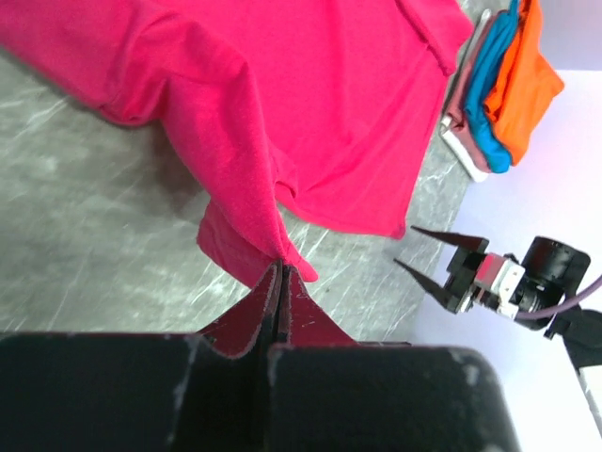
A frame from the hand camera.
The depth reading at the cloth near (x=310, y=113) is 0.35 m.
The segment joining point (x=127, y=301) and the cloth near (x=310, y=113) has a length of 0.23 m.
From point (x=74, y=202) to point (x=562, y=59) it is 0.97 m.
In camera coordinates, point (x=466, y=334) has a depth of 0.79 m.
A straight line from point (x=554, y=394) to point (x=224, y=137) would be 0.80 m long.
